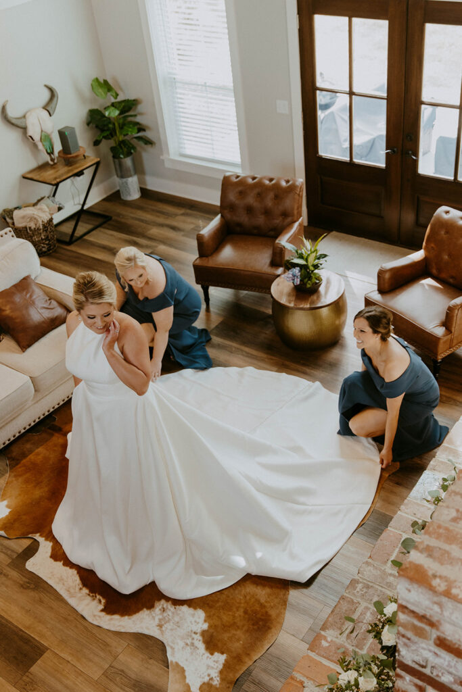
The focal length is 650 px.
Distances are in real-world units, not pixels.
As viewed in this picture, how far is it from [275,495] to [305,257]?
1769 mm

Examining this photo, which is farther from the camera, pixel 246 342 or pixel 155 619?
pixel 246 342

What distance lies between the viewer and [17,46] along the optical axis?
5.89 m

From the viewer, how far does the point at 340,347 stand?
190 inches

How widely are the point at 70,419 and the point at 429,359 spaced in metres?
2.55

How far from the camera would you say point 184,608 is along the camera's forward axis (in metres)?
3.27

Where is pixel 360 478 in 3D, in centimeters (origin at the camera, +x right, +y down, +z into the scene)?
(74, 76, 371)

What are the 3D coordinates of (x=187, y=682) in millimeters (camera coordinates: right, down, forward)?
(-198, 1545, 2975)

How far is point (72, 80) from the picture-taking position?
21.4 ft

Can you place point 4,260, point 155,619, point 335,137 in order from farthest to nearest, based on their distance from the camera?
point 335,137, point 4,260, point 155,619

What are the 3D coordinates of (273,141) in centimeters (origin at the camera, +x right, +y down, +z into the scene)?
(39, -189, 600)

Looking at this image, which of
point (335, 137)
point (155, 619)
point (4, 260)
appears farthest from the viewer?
point (335, 137)

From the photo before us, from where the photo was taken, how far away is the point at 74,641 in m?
3.23

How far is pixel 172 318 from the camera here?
4520 millimetres

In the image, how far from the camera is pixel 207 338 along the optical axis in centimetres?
497

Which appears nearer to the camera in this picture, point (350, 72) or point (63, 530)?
point (63, 530)

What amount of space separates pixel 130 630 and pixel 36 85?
16.7 feet

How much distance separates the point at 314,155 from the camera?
5859mm

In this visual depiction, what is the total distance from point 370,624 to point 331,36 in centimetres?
451

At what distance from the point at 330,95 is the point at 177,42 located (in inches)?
67.8

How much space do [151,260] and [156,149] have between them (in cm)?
314

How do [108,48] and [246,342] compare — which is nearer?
[246,342]

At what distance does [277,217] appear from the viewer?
5242mm
